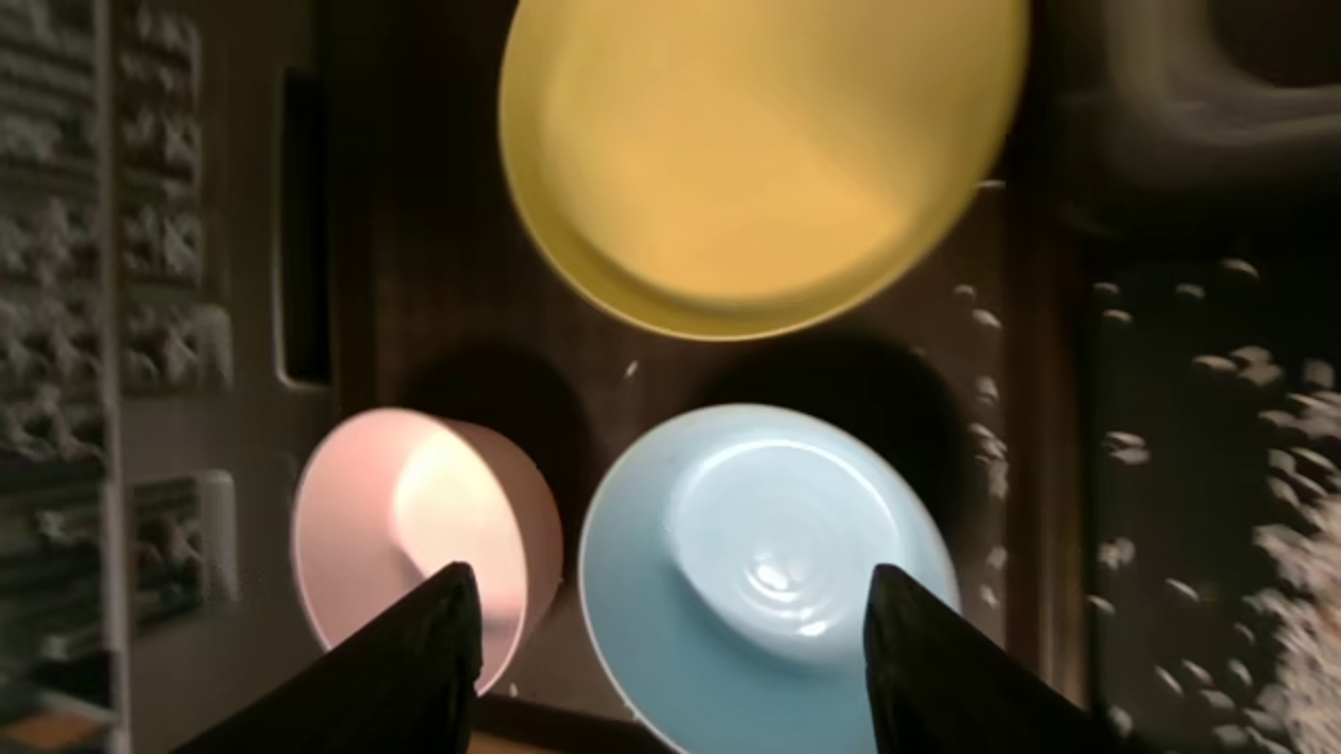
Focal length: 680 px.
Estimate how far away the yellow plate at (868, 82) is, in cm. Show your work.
Real size ≈ 17.3 cm
Edges: (506, 169), (987, 169)
Size in the image = 987 − 506 = 481 px
Depth = focal length × real size ÷ size in the image = 680 × 17.3 ÷ 481 = 24.5 cm
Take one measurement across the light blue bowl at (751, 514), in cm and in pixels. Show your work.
Real size ≈ 12.2 cm
Edges: (579, 579), (954, 579)
Size in the image = 954 − 579 = 375 px
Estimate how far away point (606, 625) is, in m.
0.235
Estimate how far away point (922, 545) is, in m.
0.202
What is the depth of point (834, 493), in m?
0.239
